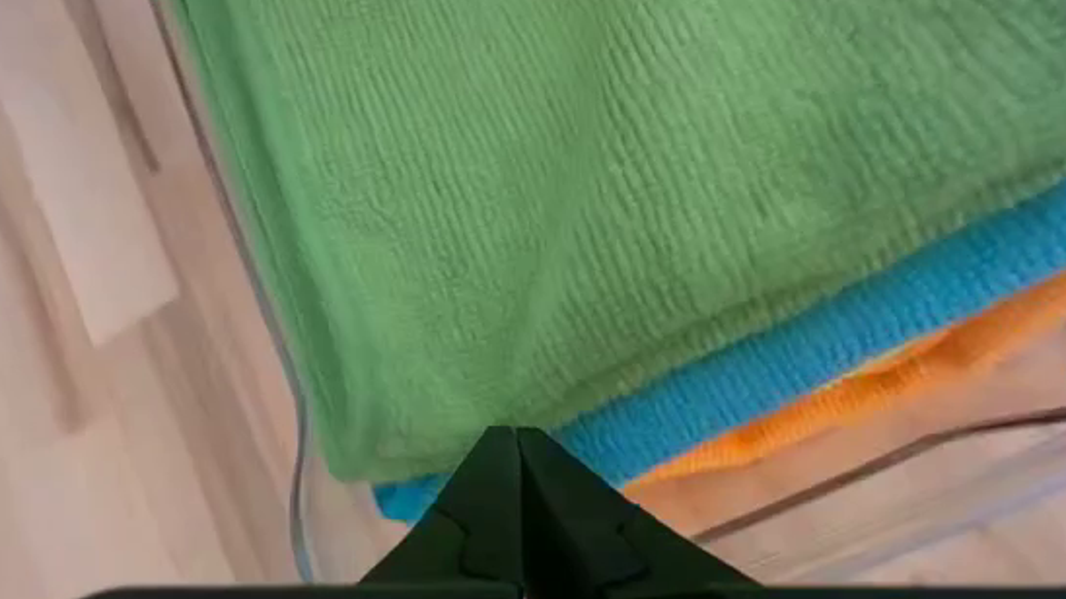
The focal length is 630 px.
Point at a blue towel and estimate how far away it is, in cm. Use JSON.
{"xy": [1028, 242], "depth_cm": 10.2}
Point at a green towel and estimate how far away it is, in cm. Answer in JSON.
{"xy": [567, 177], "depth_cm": 12.4}
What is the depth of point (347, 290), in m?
0.136
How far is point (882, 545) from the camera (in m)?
0.180
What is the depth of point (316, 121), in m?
0.145
